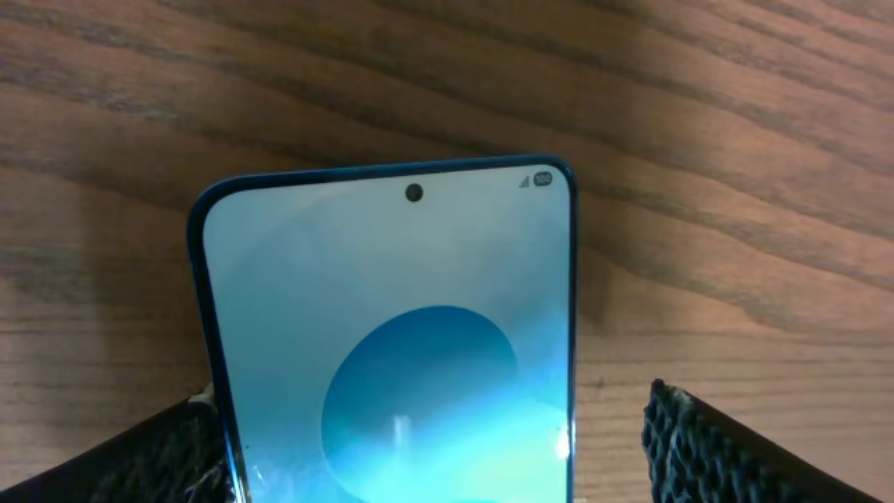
Hey, is the phone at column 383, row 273 within 5.7 centimeters of your fingertips right now? (yes/no) Yes.
